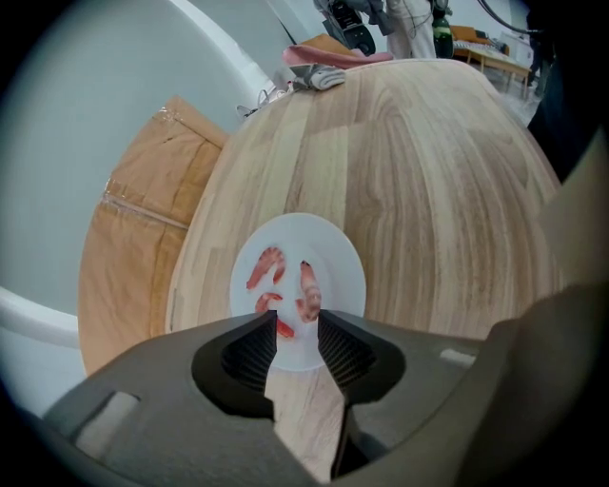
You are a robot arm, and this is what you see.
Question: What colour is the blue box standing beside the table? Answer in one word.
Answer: Brown

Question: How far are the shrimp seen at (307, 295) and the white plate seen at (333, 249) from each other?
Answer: 4.8 centimetres.

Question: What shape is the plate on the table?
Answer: The plate is round.

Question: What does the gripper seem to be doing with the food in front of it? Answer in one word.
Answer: Grasping

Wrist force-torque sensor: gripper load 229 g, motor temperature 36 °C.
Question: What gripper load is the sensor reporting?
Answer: 229 g

